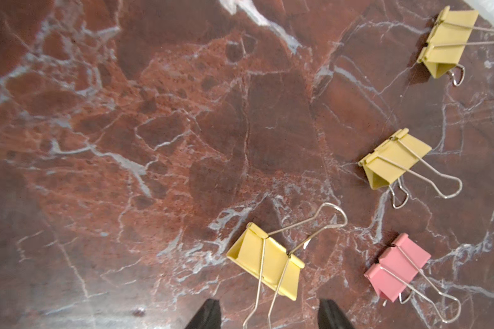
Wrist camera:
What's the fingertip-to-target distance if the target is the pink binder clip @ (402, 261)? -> 5.6 inches.
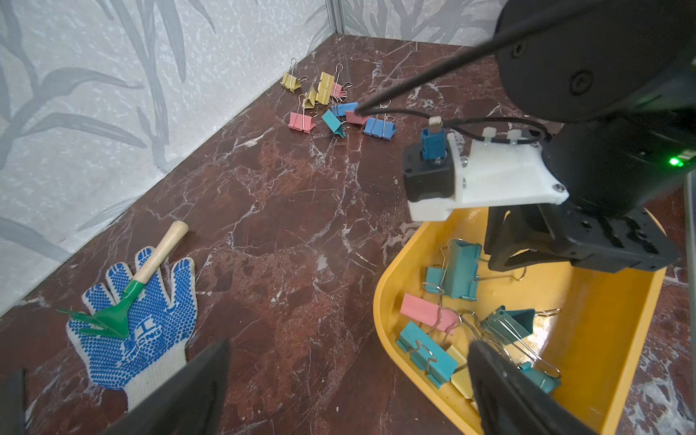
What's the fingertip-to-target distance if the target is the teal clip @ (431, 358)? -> 6.0 inches.
